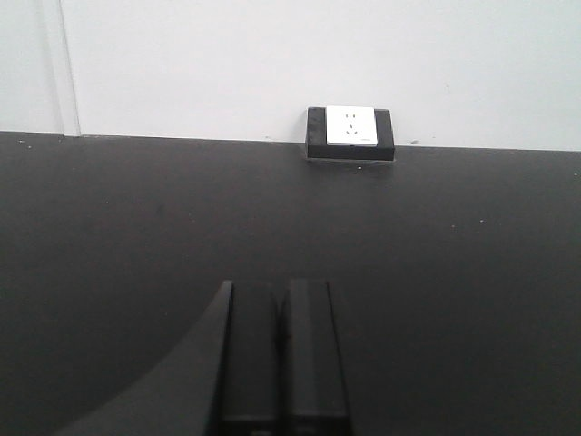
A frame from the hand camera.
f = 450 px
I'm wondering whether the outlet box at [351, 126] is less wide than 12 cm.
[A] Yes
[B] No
A

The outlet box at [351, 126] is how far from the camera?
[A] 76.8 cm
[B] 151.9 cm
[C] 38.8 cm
A

